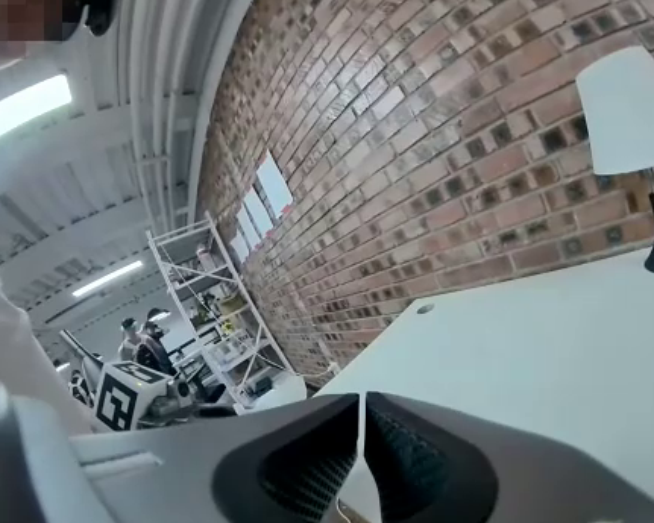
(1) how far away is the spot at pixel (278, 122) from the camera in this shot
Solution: 38.8 inches.
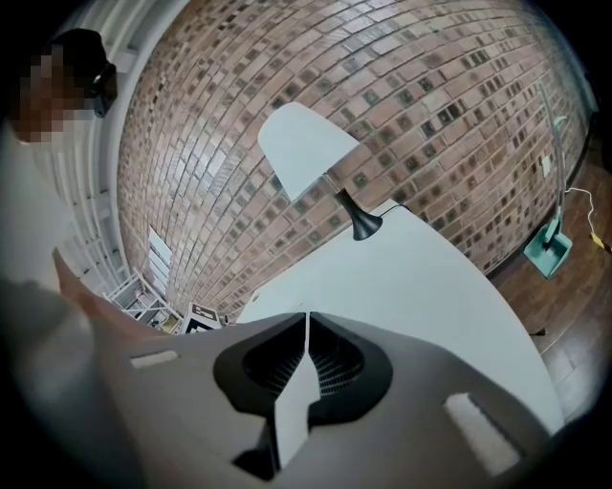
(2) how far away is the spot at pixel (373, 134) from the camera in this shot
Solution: 13.8 inches.
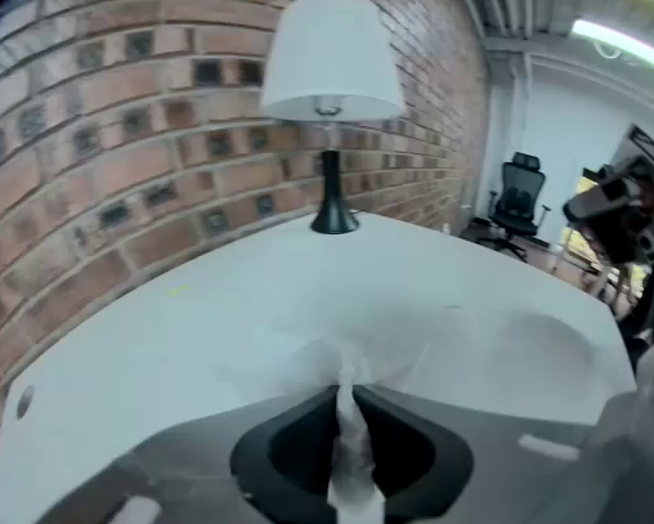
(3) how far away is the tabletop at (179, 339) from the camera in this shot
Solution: 6.2 inches.
